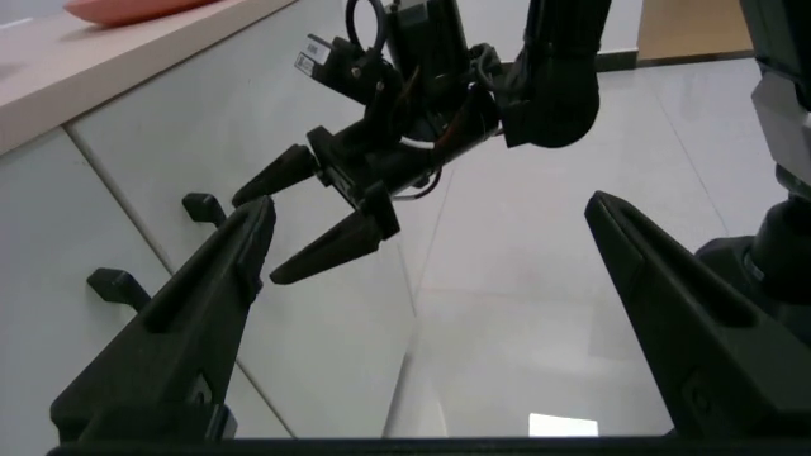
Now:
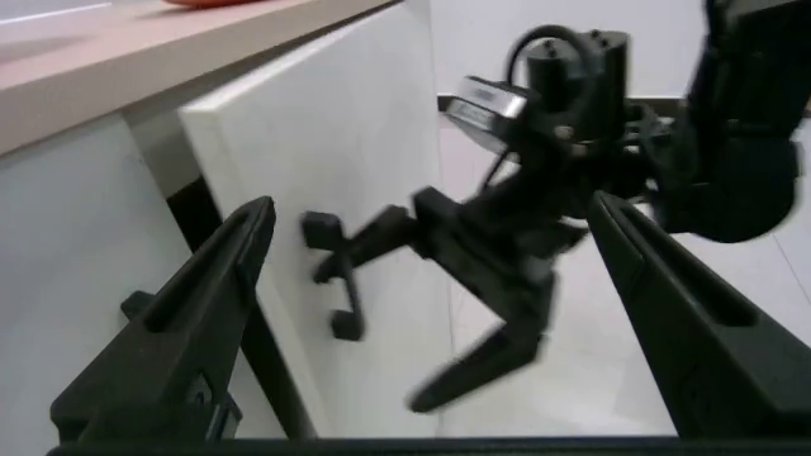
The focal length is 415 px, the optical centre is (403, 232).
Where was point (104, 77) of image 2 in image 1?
[46, 103]
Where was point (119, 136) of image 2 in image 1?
[66, 145]
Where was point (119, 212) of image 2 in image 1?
[77, 205]
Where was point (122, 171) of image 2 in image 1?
[73, 174]
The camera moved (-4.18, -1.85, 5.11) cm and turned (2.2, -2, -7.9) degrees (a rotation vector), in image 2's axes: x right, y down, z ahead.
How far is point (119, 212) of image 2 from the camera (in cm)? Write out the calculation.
Same point in image 1: (77, 205)
Lens distortion: small
Without the rotation = (77, 205) rotated by (-2.2, 2, 7.9) degrees = (106, 179)
Shift in y = 179 - 212 = -33 px
Pixels from centre = 179 - 232 = -53 px
Depth = (focal length * move down - pixels from centre * move ahead) / shift = (415 * (-1.85) - (-53) * 5.11) / (-33) = (-767.75 - (-270.83)) / (-33) = -496.92 / (-33) = 15.1 cm
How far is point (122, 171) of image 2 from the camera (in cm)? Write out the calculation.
Same point in image 1: (73, 174)
Lens distortion: small
Without the rotation = (73, 174) rotated by (-2.2, 2, 7.9) degrees = (108, 149)
Shift in y = 149 - 171 = -22 px
Pixels from centre = 149 - 232 = -83 px
Depth = (focal length * move down - pixels from centre * move ahead) / shift = (415 * (-1.85) - (-83) * 5.11) / (-22) = (-767.75 - (-424.13)) / (-22) = -343.62 / (-22) = 15.6 cm
